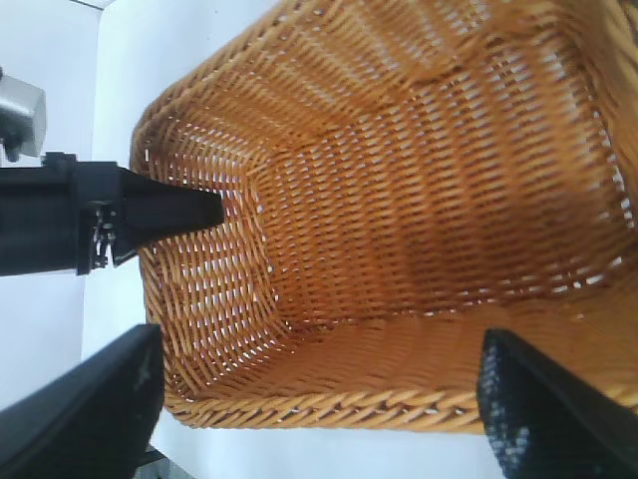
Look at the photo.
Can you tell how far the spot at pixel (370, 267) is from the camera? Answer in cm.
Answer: 34.0 cm
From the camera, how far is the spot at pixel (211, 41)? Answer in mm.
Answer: 513 mm
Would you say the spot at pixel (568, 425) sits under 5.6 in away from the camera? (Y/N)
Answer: Y
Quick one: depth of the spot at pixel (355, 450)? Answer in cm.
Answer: 35.6 cm
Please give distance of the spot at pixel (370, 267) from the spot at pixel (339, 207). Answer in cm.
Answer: 5.0 cm
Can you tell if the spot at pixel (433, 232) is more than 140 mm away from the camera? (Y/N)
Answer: Y
